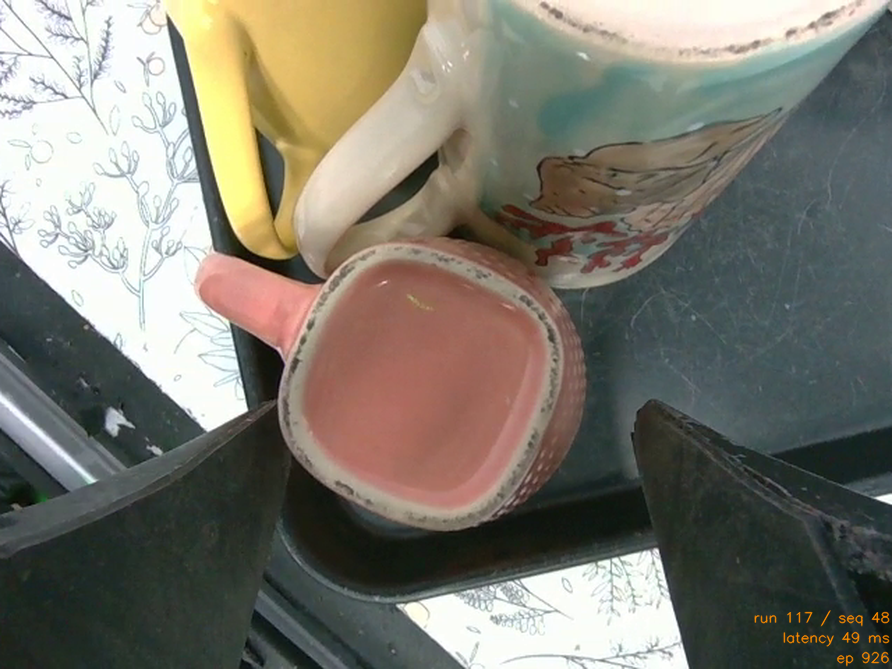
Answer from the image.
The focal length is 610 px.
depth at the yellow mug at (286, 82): 0.154 metres.
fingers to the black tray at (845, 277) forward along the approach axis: 0.069 metres.
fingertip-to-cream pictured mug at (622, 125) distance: 0.080 metres.
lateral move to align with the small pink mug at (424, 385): Left 0.007 metres.
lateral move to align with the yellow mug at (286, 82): Left 0.045 metres.
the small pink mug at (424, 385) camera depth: 0.113 metres.
